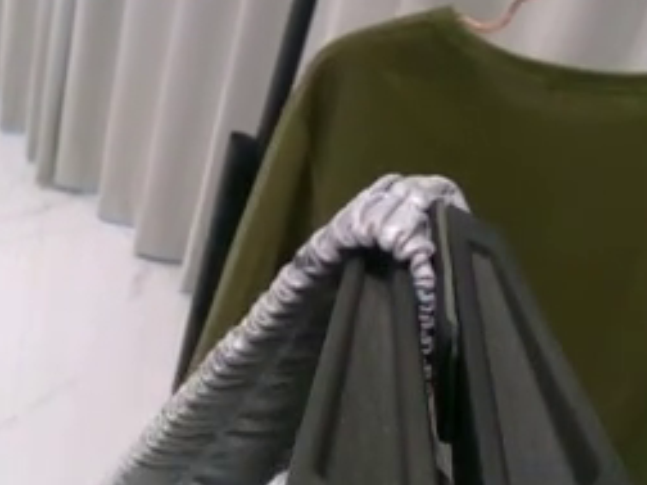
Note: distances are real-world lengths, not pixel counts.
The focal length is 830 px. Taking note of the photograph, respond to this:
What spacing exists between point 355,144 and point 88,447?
1039 mm

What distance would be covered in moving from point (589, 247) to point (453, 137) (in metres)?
0.128

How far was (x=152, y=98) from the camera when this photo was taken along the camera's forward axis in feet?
6.263

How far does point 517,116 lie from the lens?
0.545 metres

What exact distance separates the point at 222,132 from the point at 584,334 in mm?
1224

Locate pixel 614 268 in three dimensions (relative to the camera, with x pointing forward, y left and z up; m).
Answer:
(0.585, -0.207, -0.018)

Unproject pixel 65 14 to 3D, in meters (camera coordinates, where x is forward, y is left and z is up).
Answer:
(1.990, 0.605, 0.537)

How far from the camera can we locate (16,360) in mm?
1556

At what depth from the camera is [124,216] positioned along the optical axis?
6.702 ft

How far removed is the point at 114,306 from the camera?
177.1 centimetres

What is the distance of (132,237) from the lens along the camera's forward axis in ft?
6.635

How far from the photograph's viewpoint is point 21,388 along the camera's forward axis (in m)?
1.498

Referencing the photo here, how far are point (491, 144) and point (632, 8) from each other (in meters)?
0.728

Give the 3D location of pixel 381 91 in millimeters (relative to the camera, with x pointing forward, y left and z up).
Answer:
(539, -38, 97)

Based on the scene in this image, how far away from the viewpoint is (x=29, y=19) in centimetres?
214.7

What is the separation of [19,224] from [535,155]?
1.629m

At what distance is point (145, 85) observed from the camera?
190.1 centimetres

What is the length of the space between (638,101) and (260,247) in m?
0.271
